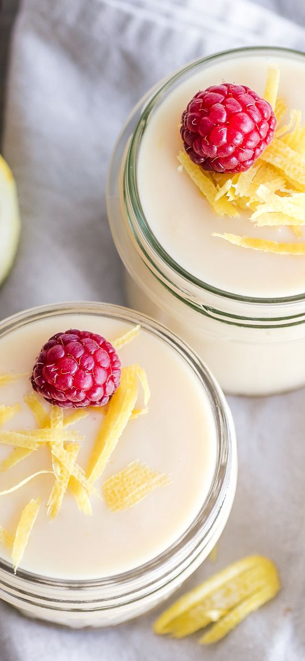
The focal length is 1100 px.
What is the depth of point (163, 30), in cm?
29.9
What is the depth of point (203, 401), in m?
0.246
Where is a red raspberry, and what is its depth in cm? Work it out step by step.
Position in the image: (227, 127)
Edge pixels: (184, 145), (272, 109)
Size in pixels = √((272 − 184)² + (145 − 109)²) = 95 px
True size ≈ 2.0 cm
Distance = focal length × true size ÷ size in pixels = 1100 × 2.0 ÷ 95 = 23.2 cm
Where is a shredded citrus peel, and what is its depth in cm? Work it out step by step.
Position in the image: (222, 600)
Edge pixels: (160, 634), (275, 569)
Size in pixels = √((275 − 160)² + (634 − 569)²) = 132 px
True size ≈ 3.3 cm
Distance = focal length × true size ÷ size in pixels = 1100 × 3.3 ÷ 132 = 27.5 cm
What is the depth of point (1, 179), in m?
0.280
